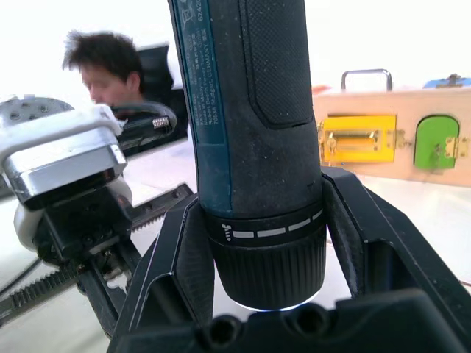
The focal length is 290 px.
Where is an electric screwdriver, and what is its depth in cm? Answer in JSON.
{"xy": [244, 55], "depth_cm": 6.7}
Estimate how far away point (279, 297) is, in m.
0.085
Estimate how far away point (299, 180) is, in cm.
7.7
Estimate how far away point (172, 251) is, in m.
0.066
